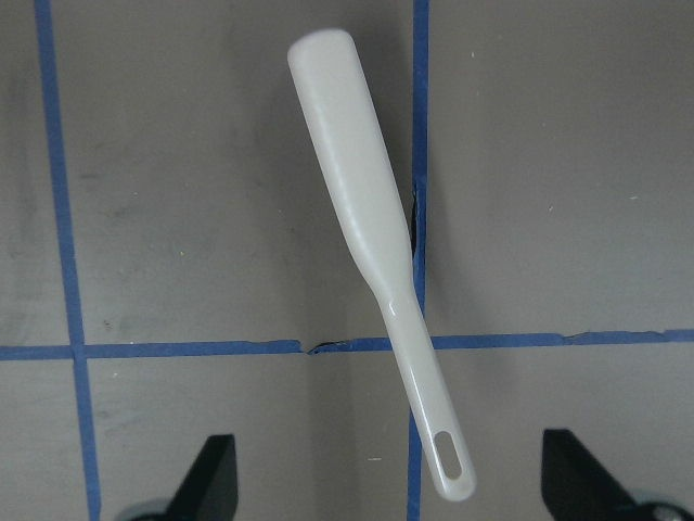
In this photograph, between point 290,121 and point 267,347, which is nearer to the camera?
point 290,121

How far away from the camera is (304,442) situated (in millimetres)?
369

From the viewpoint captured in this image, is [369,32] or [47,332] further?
[47,332]

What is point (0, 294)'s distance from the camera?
33.7cm

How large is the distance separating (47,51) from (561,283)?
374mm

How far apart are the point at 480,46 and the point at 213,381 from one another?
0.960 feet

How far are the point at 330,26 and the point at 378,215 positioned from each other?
0.129 m

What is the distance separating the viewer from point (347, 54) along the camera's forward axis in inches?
10.84

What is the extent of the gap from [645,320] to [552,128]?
0.159m

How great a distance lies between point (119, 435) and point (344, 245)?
8.35 inches

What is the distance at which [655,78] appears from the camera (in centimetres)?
33.7

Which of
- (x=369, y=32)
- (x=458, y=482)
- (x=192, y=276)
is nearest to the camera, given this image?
(x=458, y=482)

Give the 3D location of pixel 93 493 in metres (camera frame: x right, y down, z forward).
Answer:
(-0.191, 0.173, 0.366)

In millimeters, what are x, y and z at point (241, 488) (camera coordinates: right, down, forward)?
(-84, 173, 373)

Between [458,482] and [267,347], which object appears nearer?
[458,482]

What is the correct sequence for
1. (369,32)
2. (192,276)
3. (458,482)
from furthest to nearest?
(192,276)
(369,32)
(458,482)

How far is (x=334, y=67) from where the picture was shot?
0.905ft

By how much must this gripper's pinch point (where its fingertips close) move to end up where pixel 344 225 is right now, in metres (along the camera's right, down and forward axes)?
(-0.016, -0.079, 0.133)

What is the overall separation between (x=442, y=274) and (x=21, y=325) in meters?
0.293

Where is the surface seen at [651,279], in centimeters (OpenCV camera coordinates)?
(21.6, 1.6, 36.3)

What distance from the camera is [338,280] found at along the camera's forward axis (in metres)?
0.349

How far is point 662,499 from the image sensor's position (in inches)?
15.63

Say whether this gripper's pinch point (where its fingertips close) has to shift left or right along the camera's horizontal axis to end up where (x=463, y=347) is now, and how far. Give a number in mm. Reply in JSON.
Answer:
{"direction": "right", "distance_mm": 69}

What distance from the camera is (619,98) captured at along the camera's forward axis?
33.8 centimetres

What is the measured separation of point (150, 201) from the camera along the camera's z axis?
1.089 ft

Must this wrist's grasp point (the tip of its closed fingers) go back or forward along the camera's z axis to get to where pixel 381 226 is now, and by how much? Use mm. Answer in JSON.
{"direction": "forward", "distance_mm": 132}

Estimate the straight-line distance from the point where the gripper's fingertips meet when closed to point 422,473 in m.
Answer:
0.247
